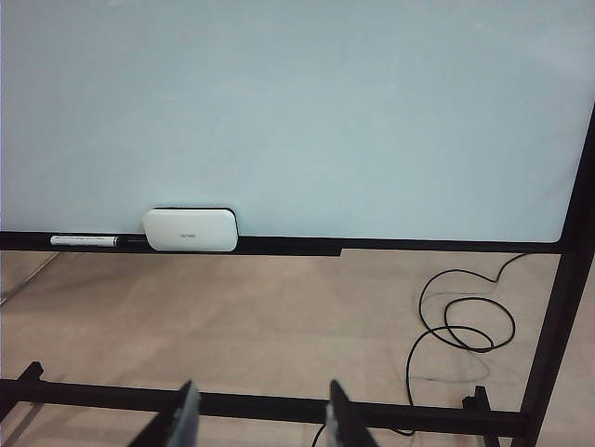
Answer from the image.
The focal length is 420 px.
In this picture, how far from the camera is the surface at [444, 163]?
50.7 cm
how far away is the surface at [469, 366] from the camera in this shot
121.8 cm
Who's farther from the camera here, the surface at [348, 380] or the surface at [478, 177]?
the surface at [348, 380]
